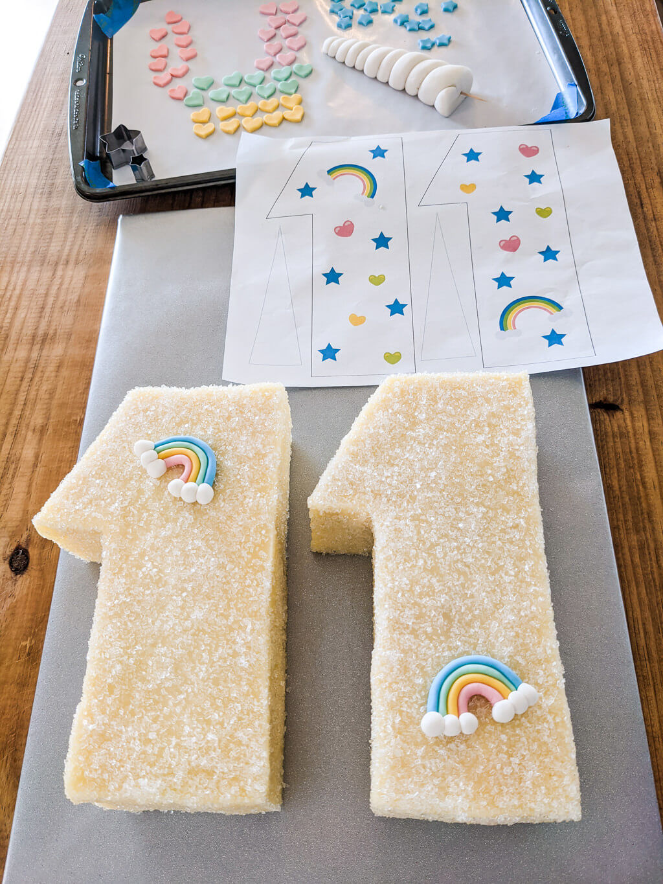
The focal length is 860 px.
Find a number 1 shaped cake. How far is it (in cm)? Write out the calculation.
Pixel: (454, 600)
Edges: (421, 377), (485, 822)
Size in pixels = √((485 − 421)² + (822 − 377)²) = 450 px
Real size ≈ 23.0 cm
Distance = focal length × real size / size in pixels = 860 × 23.0 / 450 = 44.0 cm
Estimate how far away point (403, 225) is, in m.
0.63
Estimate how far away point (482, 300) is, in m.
0.60
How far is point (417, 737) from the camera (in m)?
0.41
